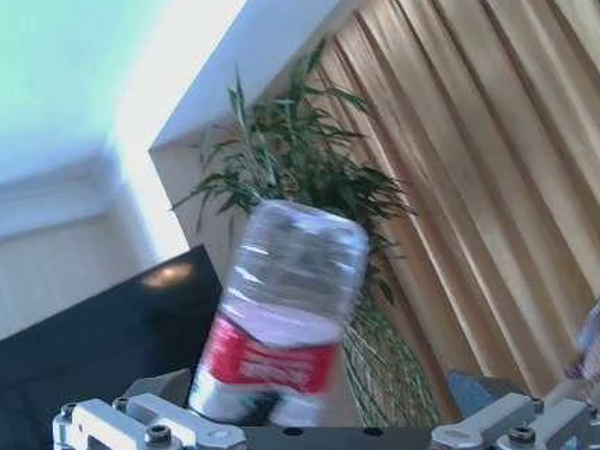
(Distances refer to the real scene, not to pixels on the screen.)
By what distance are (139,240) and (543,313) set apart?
2.22 m

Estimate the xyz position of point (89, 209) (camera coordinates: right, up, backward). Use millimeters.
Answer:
(-1351, 101, -3482)

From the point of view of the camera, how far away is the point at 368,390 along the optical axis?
2095 mm

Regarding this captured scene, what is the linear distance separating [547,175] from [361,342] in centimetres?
99.6

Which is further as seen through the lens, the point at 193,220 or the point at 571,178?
the point at 193,220

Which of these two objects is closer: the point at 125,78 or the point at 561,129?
the point at 561,129

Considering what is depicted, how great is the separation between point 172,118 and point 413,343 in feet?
5.54

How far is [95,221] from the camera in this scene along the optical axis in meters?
3.52

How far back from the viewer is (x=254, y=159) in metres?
2.28

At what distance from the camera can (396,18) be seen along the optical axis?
2.52 meters

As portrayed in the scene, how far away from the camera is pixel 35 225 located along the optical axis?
3.27 metres

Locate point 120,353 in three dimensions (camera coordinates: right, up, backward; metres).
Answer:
(-0.826, -0.591, -2.457)

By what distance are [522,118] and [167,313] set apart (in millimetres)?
1747

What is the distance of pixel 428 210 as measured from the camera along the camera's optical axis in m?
2.63

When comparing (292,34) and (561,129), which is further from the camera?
(292,34)

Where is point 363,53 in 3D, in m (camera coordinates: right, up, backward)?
(0.308, 0.836, -2.706)

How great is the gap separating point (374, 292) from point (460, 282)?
54.8 centimetres

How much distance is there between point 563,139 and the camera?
2.11m

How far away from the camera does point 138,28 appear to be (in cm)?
237.1

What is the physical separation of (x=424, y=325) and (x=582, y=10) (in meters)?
1.56

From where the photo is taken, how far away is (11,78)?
89.77 inches

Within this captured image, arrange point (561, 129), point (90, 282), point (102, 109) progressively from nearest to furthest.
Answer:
point (561, 129) < point (102, 109) < point (90, 282)

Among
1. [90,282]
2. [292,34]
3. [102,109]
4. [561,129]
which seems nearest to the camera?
[561,129]
